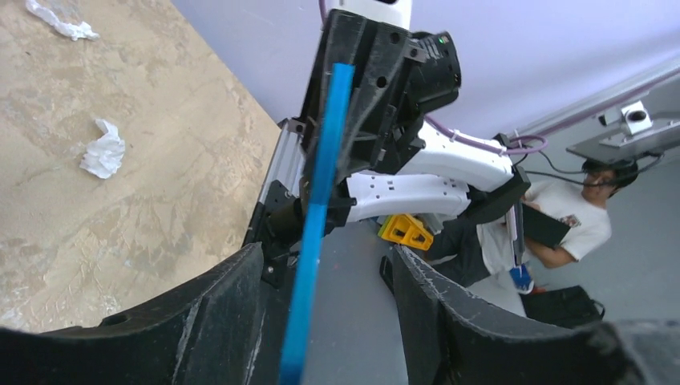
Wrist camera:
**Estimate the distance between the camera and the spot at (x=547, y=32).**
It's about 62.5 centimetres away.

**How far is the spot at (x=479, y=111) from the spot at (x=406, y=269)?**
Approximately 71.0 centimetres.

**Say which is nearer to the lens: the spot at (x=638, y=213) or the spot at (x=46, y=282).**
The spot at (x=46, y=282), by the look of it.

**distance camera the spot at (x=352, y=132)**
The depth is 21.9 centimetres.

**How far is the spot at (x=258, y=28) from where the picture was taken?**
Roughly 63.8 centimetres from the viewpoint.

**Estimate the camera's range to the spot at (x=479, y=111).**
That's 73.8 centimetres.

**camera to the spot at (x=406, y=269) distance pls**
Roughly 11.3 centimetres.

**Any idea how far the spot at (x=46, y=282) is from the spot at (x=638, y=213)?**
Estimated: 299.8 centimetres.

